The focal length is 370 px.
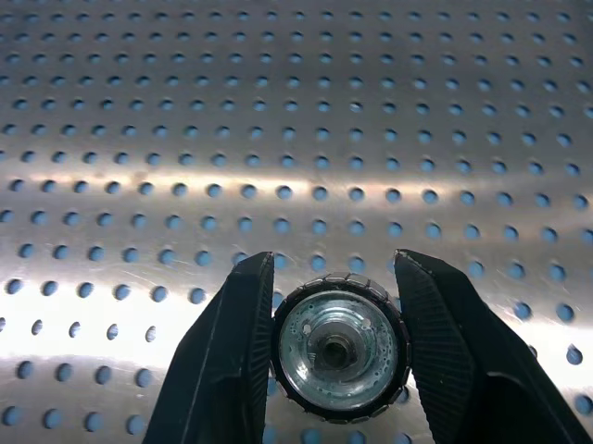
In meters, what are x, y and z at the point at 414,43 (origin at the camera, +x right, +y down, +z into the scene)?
(0.073, -0.104, 0.214)

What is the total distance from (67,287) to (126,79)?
0.398 ft

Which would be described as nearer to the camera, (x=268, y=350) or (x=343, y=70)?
(x=268, y=350)

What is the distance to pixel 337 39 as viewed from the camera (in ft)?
0.710

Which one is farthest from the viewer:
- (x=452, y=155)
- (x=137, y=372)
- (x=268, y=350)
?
(x=452, y=155)

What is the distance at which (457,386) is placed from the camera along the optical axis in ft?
0.214

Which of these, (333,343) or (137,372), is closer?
(333,343)

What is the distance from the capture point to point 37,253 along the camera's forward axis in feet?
0.551

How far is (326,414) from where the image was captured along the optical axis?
0.302ft

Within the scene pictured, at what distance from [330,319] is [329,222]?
0.286 ft

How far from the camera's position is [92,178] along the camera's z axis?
18.4cm

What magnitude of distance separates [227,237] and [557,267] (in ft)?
0.483

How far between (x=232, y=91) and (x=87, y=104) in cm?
8.1

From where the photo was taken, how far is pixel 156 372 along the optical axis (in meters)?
0.146

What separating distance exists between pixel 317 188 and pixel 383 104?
6.2 centimetres

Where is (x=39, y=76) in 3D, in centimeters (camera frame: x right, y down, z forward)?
(-14.7, -8.5, 21.5)

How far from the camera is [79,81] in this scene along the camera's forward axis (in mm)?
212

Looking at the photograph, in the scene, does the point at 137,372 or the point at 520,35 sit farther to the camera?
the point at 520,35

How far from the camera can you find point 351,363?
3.43 inches

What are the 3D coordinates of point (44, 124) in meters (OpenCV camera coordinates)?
(-0.135, -0.053, 0.200)

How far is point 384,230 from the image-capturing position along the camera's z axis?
0.555 ft

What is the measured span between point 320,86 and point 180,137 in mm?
81

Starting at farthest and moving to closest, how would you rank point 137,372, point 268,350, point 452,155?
point 452,155, point 137,372, point 268,350
